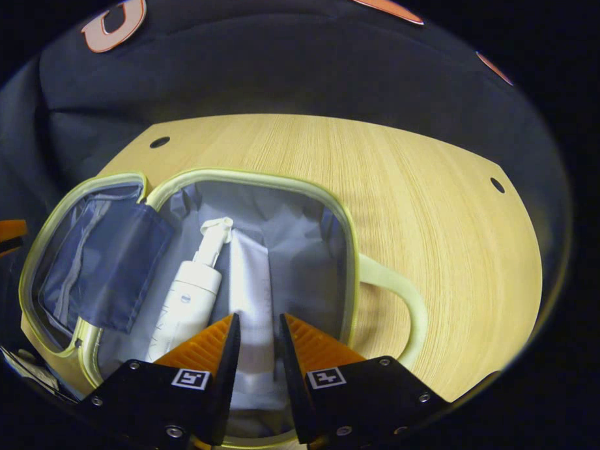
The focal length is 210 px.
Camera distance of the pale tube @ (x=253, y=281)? 6.8 inches
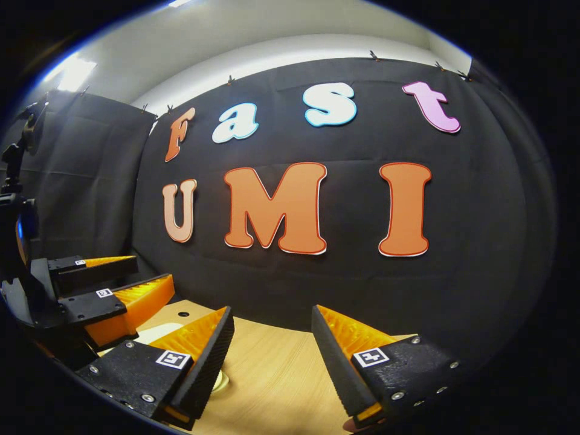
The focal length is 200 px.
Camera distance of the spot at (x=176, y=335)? 3.3 inches
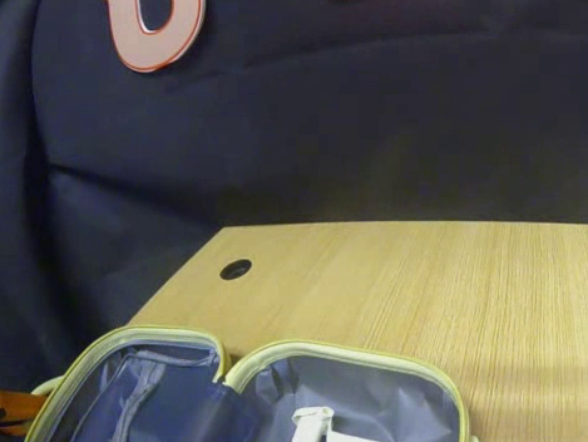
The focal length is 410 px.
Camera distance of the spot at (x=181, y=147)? 25.0 inches
